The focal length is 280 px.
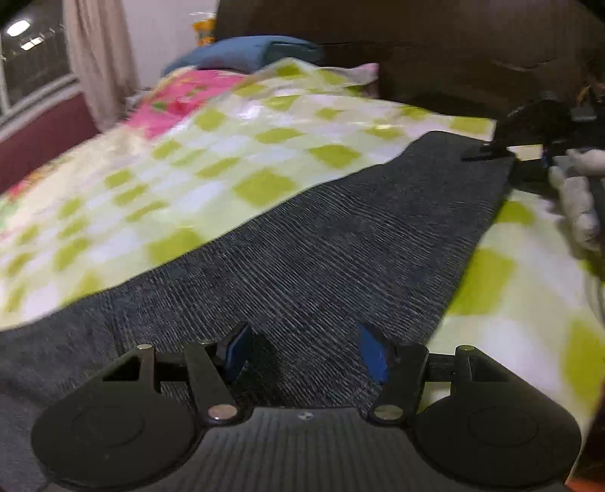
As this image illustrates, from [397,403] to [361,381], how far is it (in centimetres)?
6.9

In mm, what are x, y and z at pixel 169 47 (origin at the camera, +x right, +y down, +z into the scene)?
(-1046, -1657, 1481)

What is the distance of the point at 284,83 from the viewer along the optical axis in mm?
522

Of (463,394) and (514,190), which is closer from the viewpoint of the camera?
(463,394)

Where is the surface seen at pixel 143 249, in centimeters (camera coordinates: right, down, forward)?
(-15.6, -1.4, 23.8)

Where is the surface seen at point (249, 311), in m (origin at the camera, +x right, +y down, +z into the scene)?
(-0.033, 0.028, 0.163)

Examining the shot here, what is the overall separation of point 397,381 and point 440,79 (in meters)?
0.66

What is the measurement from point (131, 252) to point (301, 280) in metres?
0.18

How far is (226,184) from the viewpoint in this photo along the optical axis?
0.30 meters

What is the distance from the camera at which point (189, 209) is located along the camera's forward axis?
28.1 cm

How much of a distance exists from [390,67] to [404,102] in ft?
0.33

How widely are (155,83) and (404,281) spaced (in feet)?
7.66

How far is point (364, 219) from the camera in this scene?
201 mm

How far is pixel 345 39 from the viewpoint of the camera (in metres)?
0.58

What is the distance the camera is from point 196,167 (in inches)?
14.72

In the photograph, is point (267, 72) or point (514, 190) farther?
point (267, 72)

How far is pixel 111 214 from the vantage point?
1.070 feet

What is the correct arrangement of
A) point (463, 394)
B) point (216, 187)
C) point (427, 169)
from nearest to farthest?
point (463, 394) < point (427, 169) < point (216, 187)

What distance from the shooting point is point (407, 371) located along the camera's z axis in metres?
0.08

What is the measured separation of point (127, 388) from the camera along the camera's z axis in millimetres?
61

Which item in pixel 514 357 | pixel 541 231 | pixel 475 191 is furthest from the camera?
pixel 475 191

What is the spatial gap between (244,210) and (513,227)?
0.788ft

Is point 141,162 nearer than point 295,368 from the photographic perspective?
No
